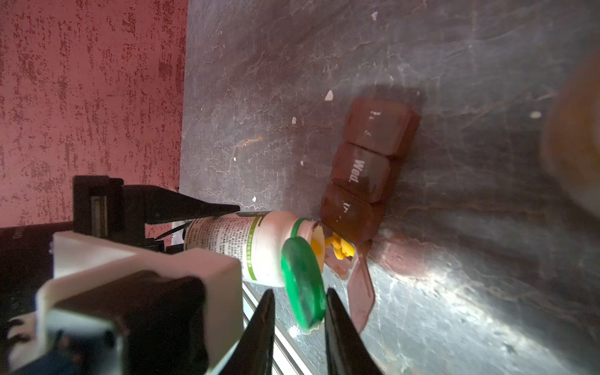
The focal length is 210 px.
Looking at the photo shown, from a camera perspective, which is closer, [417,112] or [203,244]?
[417,112]

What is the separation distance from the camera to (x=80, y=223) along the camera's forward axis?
10.2cm

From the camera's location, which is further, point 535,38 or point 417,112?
point 417,112

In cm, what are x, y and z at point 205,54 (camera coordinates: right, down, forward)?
(-18.1, -23.8, 42.1)

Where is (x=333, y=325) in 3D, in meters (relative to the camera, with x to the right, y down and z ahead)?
(0.013, 0.047, 0.073)

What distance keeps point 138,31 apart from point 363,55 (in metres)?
0.617

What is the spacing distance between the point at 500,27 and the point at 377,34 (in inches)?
2.72

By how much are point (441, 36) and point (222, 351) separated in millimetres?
180

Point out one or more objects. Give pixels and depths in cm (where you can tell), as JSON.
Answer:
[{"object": "brown pill box", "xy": [363, 175], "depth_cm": 13.5}, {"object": "tipped white bottle", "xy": [227, 240], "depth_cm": 14.8}, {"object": "green cap", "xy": [301, 276]}]

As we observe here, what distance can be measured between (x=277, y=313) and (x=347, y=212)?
0.172m

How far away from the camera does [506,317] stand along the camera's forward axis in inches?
4.04

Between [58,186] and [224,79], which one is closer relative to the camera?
[224,79]

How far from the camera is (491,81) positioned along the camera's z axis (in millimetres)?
105

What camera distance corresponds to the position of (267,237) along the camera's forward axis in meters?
0.138

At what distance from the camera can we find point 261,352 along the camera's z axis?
6.5 cm

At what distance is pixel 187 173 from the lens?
0.530m

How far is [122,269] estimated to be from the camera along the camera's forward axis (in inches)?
2.74

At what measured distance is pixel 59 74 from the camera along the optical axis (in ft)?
1.476
